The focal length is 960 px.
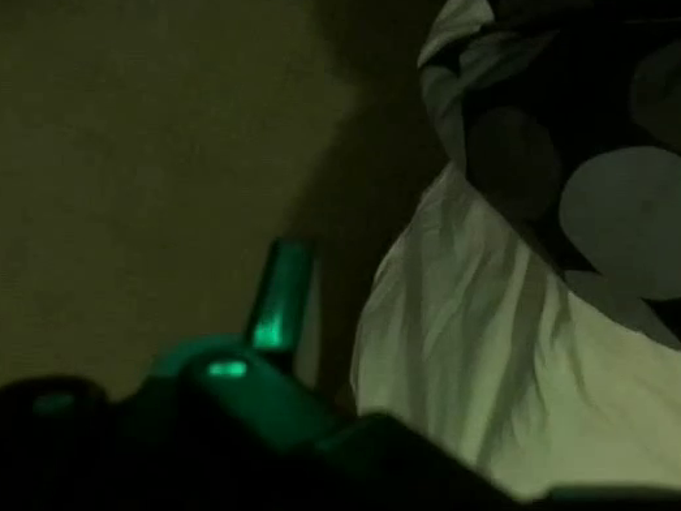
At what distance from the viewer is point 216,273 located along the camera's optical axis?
1.360 metres

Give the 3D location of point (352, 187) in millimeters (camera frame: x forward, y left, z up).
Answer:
(1316, -17, 95)

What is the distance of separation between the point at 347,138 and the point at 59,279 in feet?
1.465

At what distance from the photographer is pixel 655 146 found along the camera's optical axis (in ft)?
1.810

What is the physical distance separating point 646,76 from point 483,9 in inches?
6.79

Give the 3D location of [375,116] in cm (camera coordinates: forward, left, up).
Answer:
(127.9, -4.8, 18.8)

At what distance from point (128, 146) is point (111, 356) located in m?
0.317

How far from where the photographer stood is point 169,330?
4.573 feet

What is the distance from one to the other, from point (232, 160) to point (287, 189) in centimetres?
8.4

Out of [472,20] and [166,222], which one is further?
[166,222]

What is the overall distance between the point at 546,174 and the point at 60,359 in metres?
0.989

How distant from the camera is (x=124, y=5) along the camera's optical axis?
121.4cm

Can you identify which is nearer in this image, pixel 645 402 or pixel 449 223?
pixel 645 402

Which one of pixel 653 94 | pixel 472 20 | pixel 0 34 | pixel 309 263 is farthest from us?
pixel 0 34

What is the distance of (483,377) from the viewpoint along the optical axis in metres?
0.705

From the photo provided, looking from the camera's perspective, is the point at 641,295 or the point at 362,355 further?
the point at 362,355

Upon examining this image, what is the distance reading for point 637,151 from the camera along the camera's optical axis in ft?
1.829

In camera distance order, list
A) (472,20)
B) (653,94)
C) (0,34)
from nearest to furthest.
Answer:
(653,94)
(472,20)
(0,34)

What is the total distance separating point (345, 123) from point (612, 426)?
2.348 ft

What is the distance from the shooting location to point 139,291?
1.368 m

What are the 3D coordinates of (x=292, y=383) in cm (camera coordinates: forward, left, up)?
(11.9, 0.6, -1.6)

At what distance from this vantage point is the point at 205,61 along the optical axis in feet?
4.086

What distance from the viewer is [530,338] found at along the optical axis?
0.685 metres
